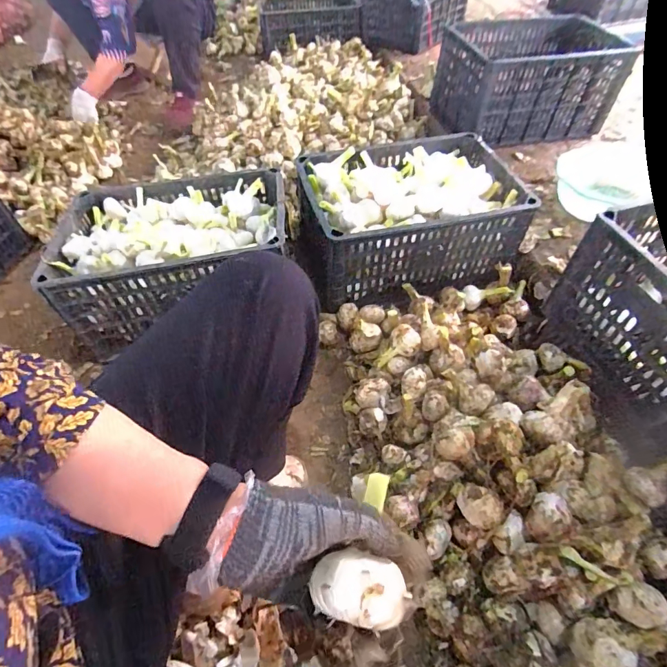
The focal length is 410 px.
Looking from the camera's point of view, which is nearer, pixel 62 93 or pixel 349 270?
pixel 349 270

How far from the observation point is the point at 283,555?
25.5cm

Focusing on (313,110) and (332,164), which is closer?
(332,164)

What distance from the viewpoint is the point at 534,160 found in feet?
3.727

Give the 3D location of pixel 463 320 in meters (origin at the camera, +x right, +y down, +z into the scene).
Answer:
(0.284, -0.028, 0.901)

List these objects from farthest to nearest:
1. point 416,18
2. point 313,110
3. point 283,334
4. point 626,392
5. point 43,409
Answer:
point 416,18
point 313,110
point 626,392
point 283,334
point 43,409

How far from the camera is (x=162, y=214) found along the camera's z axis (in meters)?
0.836

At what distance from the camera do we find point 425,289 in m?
0.945

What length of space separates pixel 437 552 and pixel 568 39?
143.6 centimetres

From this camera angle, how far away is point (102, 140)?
1345 millimetres

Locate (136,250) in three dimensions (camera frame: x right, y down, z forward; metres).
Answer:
(-0.359, -0.150, 0.750)

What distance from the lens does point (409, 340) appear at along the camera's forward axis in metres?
0.746

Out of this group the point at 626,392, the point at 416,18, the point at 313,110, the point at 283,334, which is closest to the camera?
the point at 283,334

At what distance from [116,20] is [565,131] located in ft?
4.832

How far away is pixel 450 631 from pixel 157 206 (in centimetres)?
87.5

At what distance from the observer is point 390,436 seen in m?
0.706

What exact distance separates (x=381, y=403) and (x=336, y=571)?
471mm

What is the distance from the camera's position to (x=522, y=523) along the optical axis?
1.843ft

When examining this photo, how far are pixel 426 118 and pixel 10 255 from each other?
124.2cm

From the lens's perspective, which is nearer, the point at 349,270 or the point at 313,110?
the point at 349,270

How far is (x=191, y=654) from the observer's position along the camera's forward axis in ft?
1.717

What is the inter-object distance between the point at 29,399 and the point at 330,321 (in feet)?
2.065

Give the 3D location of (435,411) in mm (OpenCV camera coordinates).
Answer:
(168, 130, 681)
